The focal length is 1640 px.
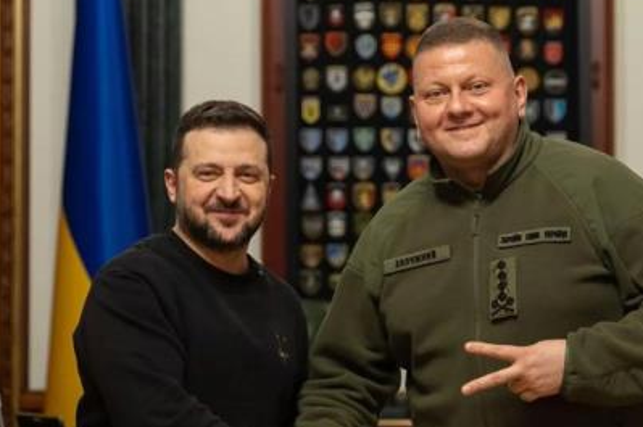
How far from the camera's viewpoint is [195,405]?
8.06ft

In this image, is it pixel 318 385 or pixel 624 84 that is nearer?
pixel 318 385

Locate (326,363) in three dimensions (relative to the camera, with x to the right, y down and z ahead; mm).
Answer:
(8, 248, 2719)

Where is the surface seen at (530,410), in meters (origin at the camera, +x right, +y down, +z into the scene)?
(0.31, 0.30, 2.46)

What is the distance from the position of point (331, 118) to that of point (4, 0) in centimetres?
108

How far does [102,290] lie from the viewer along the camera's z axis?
2.54m

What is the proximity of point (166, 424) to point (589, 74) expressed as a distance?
2946mm

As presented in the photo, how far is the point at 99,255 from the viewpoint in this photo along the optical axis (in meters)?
4.80

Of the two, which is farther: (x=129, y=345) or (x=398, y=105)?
(x=398, y=105)

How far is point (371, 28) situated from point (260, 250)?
785 millimetres

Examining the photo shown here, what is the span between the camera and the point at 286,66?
5140mm

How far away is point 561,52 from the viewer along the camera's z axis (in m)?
5.16

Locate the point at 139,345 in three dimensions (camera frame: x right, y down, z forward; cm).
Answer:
(-27, 20, 248)

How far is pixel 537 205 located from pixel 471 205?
0.11 m

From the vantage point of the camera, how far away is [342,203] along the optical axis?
5.23m

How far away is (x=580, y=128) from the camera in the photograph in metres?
5.11

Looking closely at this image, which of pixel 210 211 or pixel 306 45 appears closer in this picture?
pixel 210 211

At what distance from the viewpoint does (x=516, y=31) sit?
518 cm

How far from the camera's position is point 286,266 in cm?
517

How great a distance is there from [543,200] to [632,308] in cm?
21

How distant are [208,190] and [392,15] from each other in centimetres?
270
